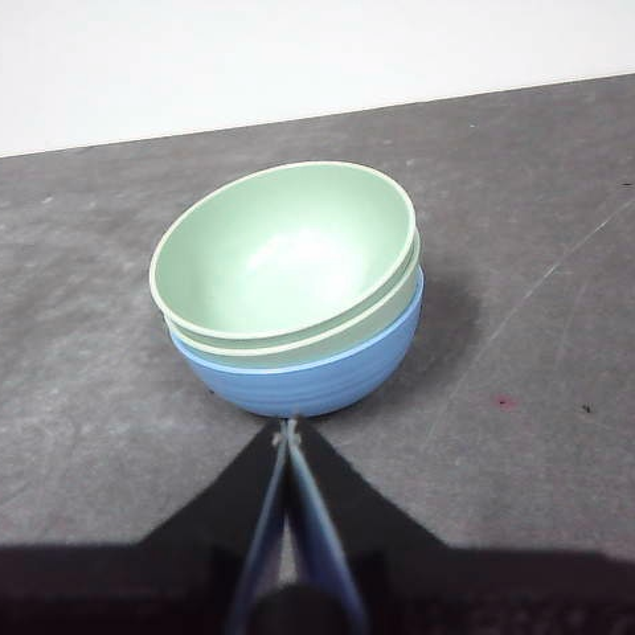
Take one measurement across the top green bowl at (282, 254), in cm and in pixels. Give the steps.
Physical span: about 13.1 cm
Edges: (152, 292), (413, 215)
Span in the image = sqrt((413 - 152)^2 + (292 - 215)^2) = 272 px
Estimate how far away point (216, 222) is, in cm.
35.0
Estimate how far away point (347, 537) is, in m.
0.08
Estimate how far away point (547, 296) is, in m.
0.36
